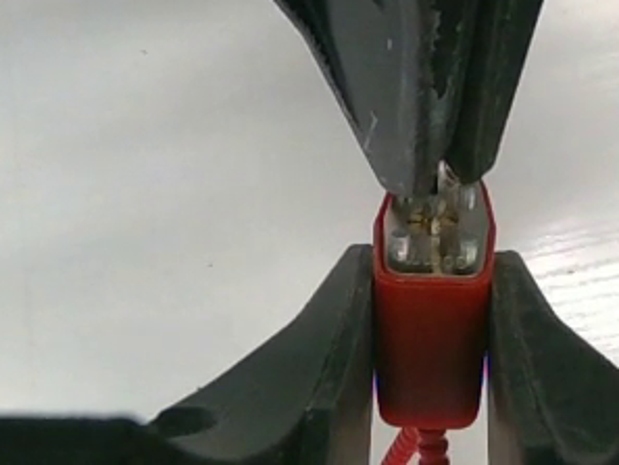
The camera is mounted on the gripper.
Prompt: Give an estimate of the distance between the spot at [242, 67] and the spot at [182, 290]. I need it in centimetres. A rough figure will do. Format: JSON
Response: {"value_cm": 7}

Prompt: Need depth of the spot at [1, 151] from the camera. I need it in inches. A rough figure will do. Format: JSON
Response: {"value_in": 10}

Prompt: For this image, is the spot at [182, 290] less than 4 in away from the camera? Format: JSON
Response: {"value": false}

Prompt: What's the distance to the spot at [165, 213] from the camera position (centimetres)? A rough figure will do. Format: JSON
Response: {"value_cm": 25}

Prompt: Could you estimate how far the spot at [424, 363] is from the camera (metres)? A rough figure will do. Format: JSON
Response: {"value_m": 0.13}

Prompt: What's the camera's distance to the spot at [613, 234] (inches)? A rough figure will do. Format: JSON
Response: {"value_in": 8}

